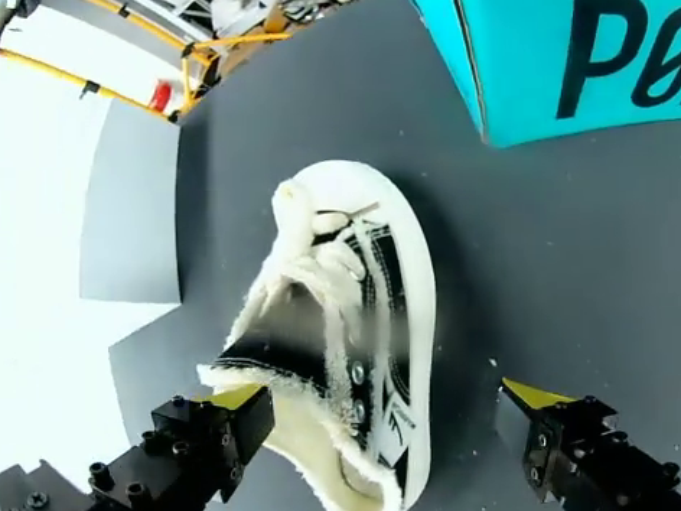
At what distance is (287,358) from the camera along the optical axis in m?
0.126

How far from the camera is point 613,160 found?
13.9cm

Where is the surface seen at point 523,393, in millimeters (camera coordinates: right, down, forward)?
(62, 48, 84)

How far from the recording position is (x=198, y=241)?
0.340 m

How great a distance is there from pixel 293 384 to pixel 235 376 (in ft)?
0.102

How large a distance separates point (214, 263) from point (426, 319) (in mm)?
241

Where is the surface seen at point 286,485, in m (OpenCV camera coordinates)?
(-0.064, 0.224, 0.237)

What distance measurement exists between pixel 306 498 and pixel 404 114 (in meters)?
0.356

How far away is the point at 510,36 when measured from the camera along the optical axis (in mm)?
90

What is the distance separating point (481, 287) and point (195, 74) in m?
2.301

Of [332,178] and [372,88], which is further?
[372,88]

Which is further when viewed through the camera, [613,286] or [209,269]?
[209,269]

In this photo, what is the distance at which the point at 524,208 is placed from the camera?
172 millimetres

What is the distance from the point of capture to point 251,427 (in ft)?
0.296

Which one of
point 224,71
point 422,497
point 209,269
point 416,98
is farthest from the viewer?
point 224,71

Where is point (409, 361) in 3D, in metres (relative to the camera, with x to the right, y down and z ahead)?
(0.038, 0.060, 0.162)

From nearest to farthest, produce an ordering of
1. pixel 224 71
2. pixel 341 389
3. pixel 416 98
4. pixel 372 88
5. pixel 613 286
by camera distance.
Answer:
pixel 341 389 → pixel 613 286 → pixel 416 98 → pixel 372 88 → pixel 224 71

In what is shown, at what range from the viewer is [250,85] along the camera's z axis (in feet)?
1.117

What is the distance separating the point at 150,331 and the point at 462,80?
48.4cm

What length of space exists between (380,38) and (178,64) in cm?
210.1

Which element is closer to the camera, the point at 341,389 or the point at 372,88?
the point at 341,389

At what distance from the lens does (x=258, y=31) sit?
1.665 m

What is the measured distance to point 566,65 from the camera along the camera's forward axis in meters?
0.098
